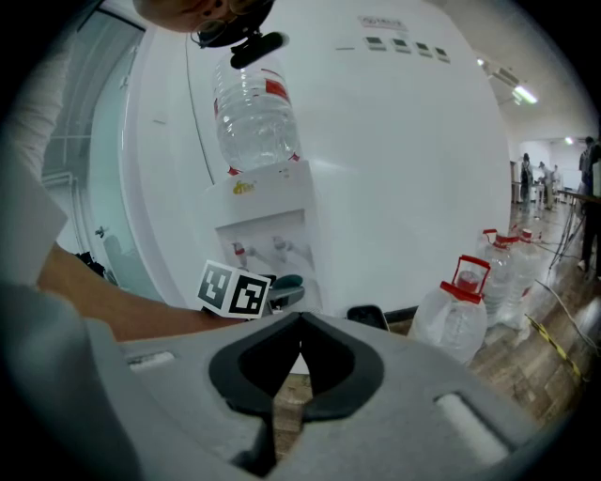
> Could you estimate how far the surface at x=286, y=207 is from the camera? Use millimeters. No need to be exact. Don't use digits.
Two hundred ninety-nine millimetres
> Point to a large bottle.
x=255, y=113
> Which one is closer up, the surface at x=250, y=173 or the surface at x=422, y=262?
The surface at x=250, y=173
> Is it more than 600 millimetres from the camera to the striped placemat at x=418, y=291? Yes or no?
Can't see any striped placemat
